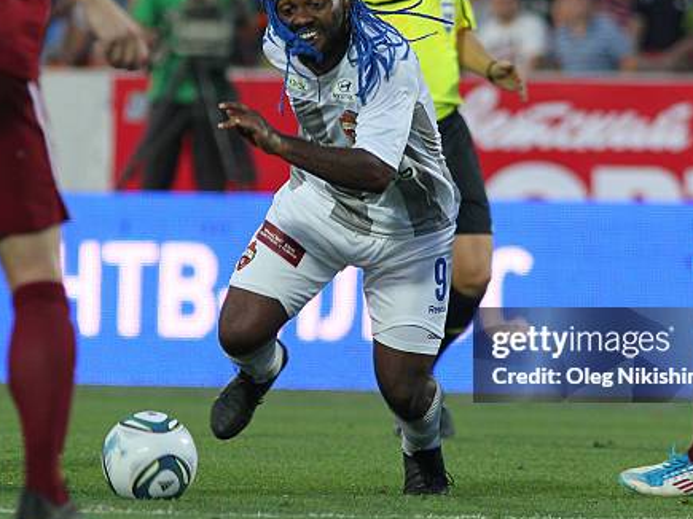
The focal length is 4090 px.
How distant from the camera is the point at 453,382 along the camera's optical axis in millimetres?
24702

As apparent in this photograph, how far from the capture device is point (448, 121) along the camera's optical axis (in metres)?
20.1

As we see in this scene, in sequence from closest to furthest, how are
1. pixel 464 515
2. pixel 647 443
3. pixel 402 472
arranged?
pixel 464 515
pixel 402 472
pixel 647 443

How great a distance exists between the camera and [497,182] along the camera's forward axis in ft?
110

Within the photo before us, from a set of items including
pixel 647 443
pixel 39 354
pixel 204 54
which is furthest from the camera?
pixel 204 54

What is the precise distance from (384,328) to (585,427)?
7511 mm

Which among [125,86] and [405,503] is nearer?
[405,503]

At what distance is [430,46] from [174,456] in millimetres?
5394

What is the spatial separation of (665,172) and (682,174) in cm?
15

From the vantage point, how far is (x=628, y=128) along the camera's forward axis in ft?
109

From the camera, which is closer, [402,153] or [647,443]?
[402,153]

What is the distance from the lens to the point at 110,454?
14911 millimetres

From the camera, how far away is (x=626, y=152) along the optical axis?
3335 cm

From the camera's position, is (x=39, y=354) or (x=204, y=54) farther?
(x=204, y=54)

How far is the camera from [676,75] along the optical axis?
3400 cm

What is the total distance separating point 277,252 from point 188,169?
60.8ft

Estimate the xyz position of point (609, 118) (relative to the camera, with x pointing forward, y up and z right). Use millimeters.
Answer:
(33351, 1150, 2144)

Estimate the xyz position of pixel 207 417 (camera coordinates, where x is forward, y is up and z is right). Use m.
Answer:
(22.20, -0.86, -0.75)

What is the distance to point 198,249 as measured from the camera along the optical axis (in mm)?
25119

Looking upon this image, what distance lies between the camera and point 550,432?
22.3 m

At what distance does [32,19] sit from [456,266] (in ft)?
30.5

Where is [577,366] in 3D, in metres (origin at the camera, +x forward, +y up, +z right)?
(22.62, -0.59, 1.28)

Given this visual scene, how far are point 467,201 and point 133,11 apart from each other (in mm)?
14578
